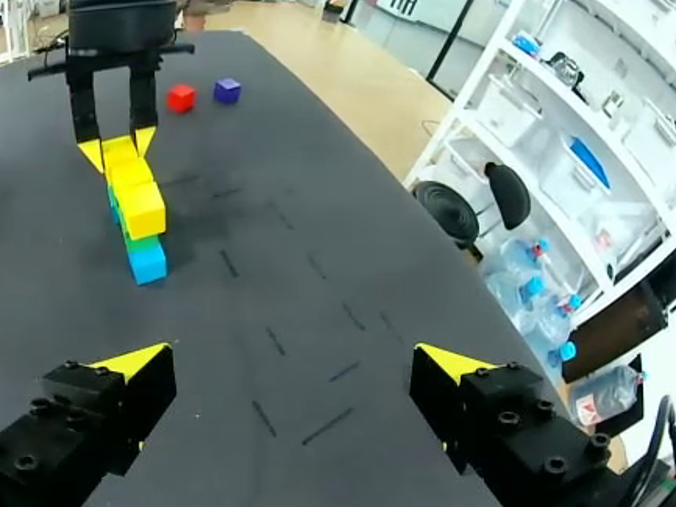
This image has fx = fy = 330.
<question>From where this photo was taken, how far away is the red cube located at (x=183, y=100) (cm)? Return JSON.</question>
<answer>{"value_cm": 39.9}</answer>
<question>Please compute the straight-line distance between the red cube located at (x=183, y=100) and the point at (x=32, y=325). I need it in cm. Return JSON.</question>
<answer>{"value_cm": 35.9}</answer>
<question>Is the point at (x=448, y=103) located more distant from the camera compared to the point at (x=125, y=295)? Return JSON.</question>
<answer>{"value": true}</answer>
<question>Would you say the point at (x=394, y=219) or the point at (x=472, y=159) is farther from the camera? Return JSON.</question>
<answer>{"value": "point at (x=472, y=159)"}</answer>
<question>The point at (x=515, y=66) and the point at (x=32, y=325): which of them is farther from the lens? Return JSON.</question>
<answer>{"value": "point at (x=515, y=66)"}</answer>
